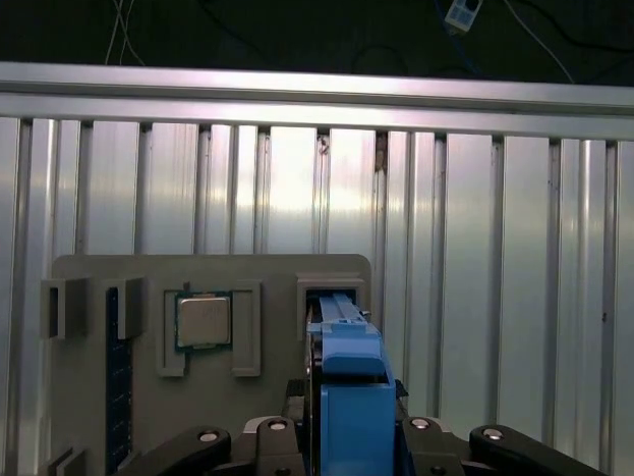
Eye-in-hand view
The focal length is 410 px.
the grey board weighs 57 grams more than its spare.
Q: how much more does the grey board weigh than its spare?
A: 57 grams
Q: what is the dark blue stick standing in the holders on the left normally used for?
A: it's a memory module, used to give a computer working memory.
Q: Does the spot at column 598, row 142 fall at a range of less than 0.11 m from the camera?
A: No
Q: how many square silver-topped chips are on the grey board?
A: just one
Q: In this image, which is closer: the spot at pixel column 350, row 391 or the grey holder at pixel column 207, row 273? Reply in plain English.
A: It looks like the spot at pixel column 350, row 391 is nearer.
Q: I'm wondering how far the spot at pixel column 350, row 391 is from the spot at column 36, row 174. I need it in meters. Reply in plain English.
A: That's roughly 0.268 m.
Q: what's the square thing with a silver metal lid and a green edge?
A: a computer processor (cpu)
